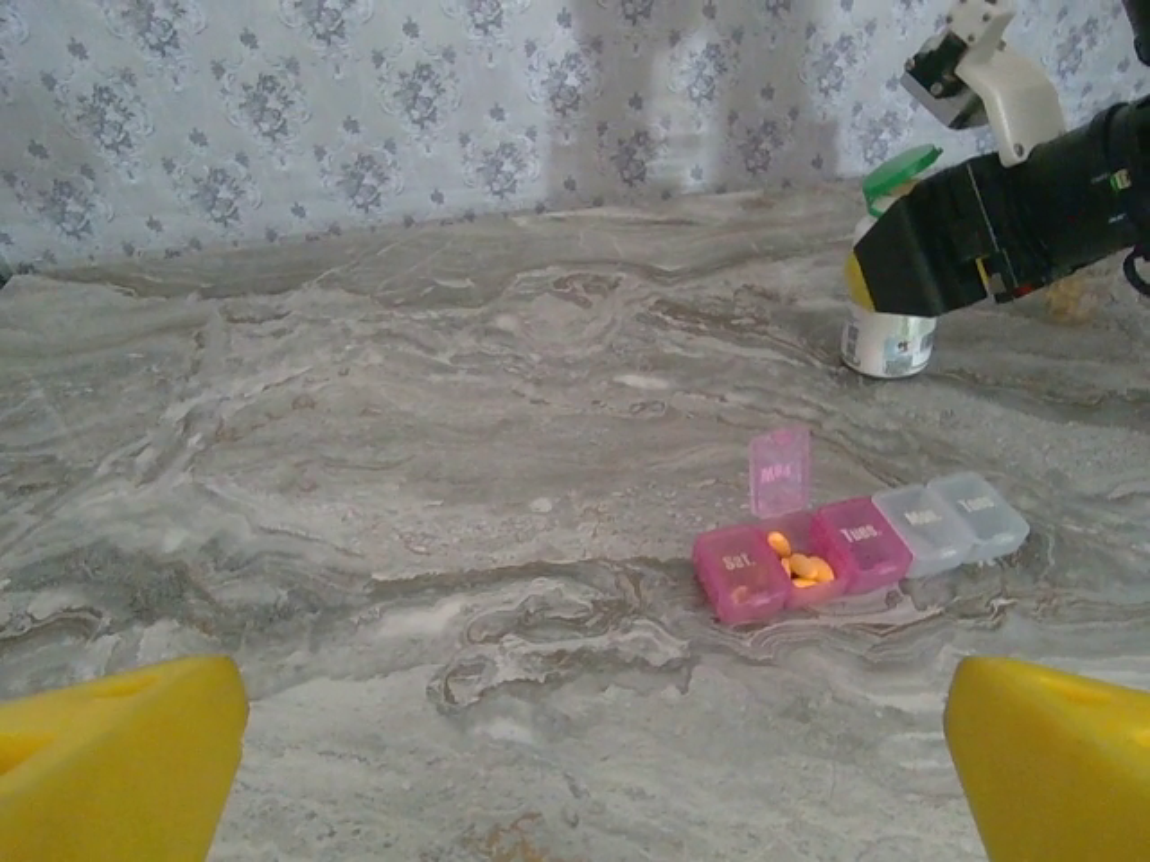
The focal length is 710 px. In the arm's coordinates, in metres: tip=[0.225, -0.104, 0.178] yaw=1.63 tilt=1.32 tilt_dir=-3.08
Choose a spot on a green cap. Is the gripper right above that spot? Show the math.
Green cap: pixel (899, 178)
Where the gripper would land: below the image
Error right in the image ≈ 0.158 m
Error up in the image ≈ 0.313 m
Image right, in the arm's axes = (cos(yaw), sin(yaw)) = (cos(1.63), sin(1.63)) = (-0.059, 0.998)
Image up, in the arm's axes = (-sin(yaw), cos(yaw)) = (-0.998, -0.059)
Move = error right · image right + error up · image up = 0.158 · (-0.059, 0.998) + 0.313 · (-0.998, -0.059) = (-0.322, 0.139) m
New position = tip + move = (0.225, -0.104) + (-0.322, 0.139) = (-0.097, 0.035) m
Length of the move = √((-0.322)² + 0.139²) = 0.351 m
Lined up (within 0.02 m)? 0.351 ≥ 0.02, so no
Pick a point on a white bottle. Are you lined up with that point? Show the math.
White bottle: pixel (886, 345)
Where the gripper would land: below the image
Error right in the image ≈ 0.167 m
Error up in the image ≈ 0.293 m
Image right, in the arm's axes = (cos(yaw), sin(yaw)) = (cos(1.63), sin(1.63)) = (-0.059, 0.998)
Image up, in the arm's axes = (-sin(yaw), cos(yaw)) = (-0.998, -0.059)
Move = error right · image right + error up · image up = 0.167 · (-0.059, 0.998) + 0.293 · (-0.998, -0.059) = (-0.302, 0.149) m
New position = tip + move = (0.225, -0.104) + (-0.302, 0.149) = (-0.077, 0.045) m
Length of the move = √((-0.302)² + 0.149²) = 0.337 m
Lined up (within 0.02 m)? 0.337 ≥ 0.02, so no
